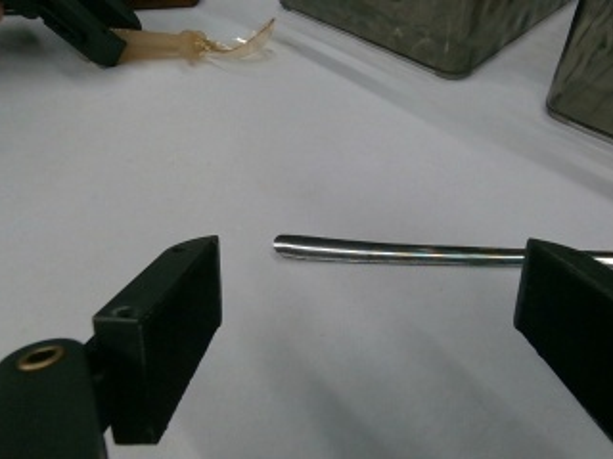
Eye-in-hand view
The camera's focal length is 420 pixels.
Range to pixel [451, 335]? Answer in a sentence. It's 12.5cm away.
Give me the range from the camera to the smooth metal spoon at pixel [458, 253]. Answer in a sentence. It's about 14.1cm away.
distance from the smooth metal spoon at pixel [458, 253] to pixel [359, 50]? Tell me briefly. Best guess: 14.5cm.
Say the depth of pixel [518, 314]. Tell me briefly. Approximately 9.5cm.
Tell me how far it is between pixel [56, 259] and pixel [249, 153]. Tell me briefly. approx 8.9cm
